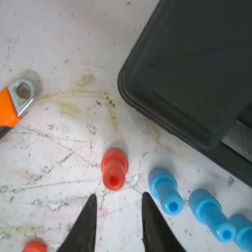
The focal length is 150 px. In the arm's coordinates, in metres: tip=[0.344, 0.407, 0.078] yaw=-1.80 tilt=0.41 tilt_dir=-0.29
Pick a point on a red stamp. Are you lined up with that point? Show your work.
Red stamp: pixel (114, 169)
Spot straight below the gripper: (118, 187)
Offset right in the picture: about -0.003 m
Offset up in the picture: about 0.012 m
Picture right, in the arm's axes = (cos(yaw), sin(yaw)) = (cos(-1.80), sin(-1.80)) = (-0.227, -0.974)
Picture up, in the arm's axes = (-sin(yaw), cos(yaw)) = (0.974, -0.227)
Move = offset right * picture right + offset up * picture up = -0.003 * (-0.227, -0.974) + 0.012 * (0.974, -0.227) = (0.012, 0.000) m
Target = tip + move = (0.344, 0.407) + (0.012, 0.000) = (0.356, 0.407) m
Length of the move = sqrt(0.012^2 + 0.000^2) = 0.012 m
Lined up (within 0.02 m)? 0.012 < 0.02, so yes
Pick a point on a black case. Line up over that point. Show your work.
Black case: pixel (216, 58)
Spot straight below the gripper: (118, 187)
Offset right in the picture: about 0.051 m
Offset up in the picture: about 0.081 m
Picture right, in the arm's axes = (cos(yaw), sin(yaw)) = (cos(-1.80), sin(-1.80)) = (-0.227, -0.974)
Picture up, in the arm's axes = (-sin(yaw), cos(yaw)) = (0.974, -0.227)
Move = offset right * picture right + offset up * picture up = 0.051 * (-0.227, -0.974) + 0.081 * (0.974, -0.227) = (0.067, -0.068) m
Target = tip + move = (0.344, 0.407) + (0.067, -0.068) = (0.411, 0.339) m
Length of the move = sqrt(0.067^2 + (-0.068)^2) = 0.095 m
Already lined up (within 0.02 m)? 0.095 >= 0.02, so no
